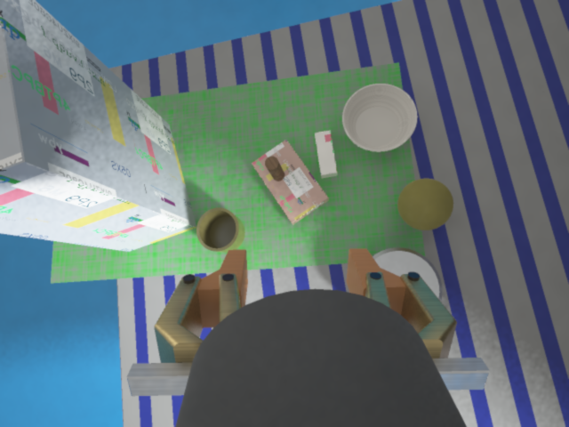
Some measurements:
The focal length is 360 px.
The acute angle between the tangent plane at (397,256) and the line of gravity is 90 deg.
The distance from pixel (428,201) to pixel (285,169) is 0.17m.
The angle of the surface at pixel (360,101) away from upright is 31 deg.
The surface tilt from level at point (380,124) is 0 deg.
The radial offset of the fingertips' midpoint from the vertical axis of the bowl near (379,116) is 0.19m.
